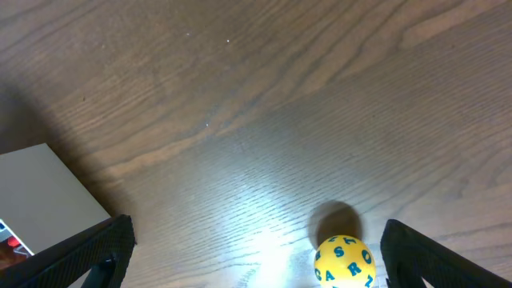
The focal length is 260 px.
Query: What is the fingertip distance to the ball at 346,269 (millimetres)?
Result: My estimate: 217 millimetres.
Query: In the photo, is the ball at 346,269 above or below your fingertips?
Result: The ball at 346,269 appears below the fingertips in the photo.
